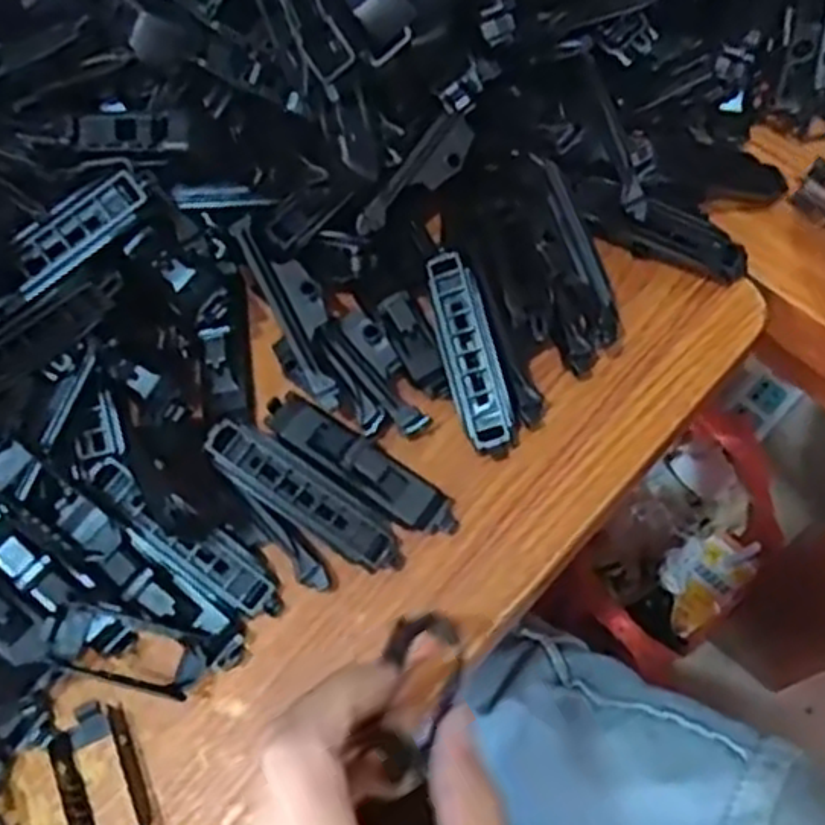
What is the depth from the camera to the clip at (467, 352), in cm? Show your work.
Opposite edges: (442, 252), (500, 455)
Real span parallel to the image plane ≈ 8.0 cm
Span in the image = sqrt((500 - 442)^2 + (455 - 252)^2) = 211 px
Focal length ≈ 930 px
Distance from the camera = focal length * real span / span in the image = 930 * 8.0 / 211 = 35.3 cm
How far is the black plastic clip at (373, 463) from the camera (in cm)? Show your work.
Opposite edges: (272, 401), (454, 531)
Real span parallel to the image plane ≈ 8.2 cm
Span in the image = sqrt((454 - 272)^2 + (531 - 401)^2) = 224 px
Distance from the camera = focal length * real span / span in the image = 930 * 8.2 / 224 = 34.0 cm
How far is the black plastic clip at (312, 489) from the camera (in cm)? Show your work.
Opposite edges: (210, 430), (400, 565)
Real span parallel to the image plane ≈ 8.3 cm
Span in the image = sqrt((400 - 210)^2 + (565 - 430)^2) = 233 px
Distance from the camera = focal length * real span / span in the image = 930 * 8.3 / 233 = 33.1 cm
